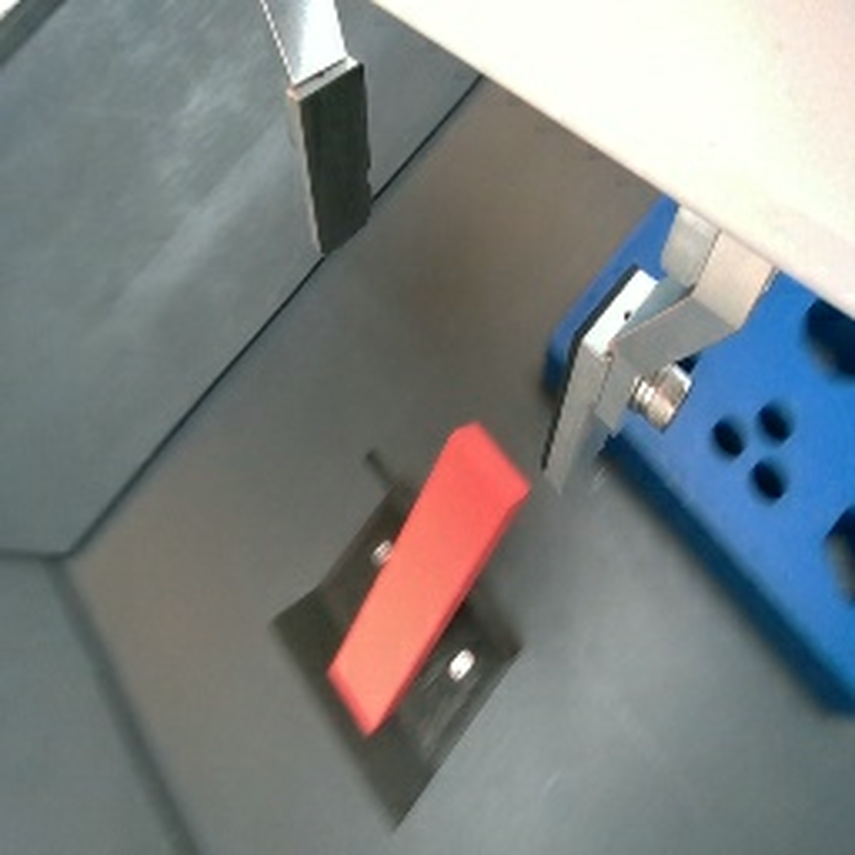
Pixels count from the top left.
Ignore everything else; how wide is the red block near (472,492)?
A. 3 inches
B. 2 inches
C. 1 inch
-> B
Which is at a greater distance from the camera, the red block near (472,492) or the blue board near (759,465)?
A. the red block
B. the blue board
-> B
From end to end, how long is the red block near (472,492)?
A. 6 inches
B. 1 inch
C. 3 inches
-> A
